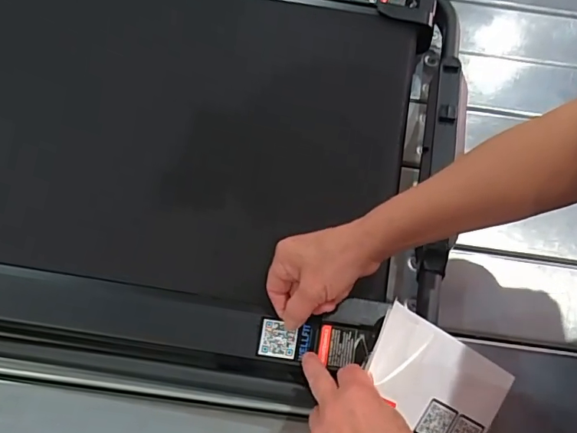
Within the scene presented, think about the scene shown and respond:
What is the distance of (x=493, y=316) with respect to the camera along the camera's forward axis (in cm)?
49.0

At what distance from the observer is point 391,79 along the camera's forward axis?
22.82 inches

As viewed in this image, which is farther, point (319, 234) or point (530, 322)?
point (530, 322)

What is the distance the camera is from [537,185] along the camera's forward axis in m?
0.332

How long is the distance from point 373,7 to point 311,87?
13.6 centimetres

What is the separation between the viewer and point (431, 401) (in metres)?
0.409

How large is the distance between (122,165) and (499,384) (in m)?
0.438

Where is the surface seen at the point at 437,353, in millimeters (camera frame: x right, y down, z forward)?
(133, 121, 405)

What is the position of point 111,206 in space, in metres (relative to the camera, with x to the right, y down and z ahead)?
(-0.179, -0.010, 0.537)

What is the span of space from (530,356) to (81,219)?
489mm

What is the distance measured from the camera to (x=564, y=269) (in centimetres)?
50.8

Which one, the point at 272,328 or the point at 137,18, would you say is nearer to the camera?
the point at 272,328

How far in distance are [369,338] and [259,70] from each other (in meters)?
0.340

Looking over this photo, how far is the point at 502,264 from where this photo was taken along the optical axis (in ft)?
1.691

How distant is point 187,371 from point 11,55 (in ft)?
1.387

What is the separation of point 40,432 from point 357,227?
0.361 meters

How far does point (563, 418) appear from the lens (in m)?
0.439

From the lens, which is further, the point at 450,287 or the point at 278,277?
the point at 450,287

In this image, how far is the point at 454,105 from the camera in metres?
0.517

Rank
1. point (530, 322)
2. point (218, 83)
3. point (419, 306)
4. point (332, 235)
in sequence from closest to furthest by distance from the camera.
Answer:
1. point (332, 235)
2. point (419, 306)
3. point (530, 322)
4. point (218, 83)

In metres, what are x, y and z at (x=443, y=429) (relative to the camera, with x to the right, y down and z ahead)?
(0.141, 0.194, 0.415)

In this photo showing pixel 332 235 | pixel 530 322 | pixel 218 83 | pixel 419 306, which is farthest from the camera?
pixel 218 83

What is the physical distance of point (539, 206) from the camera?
34.8 centimetres
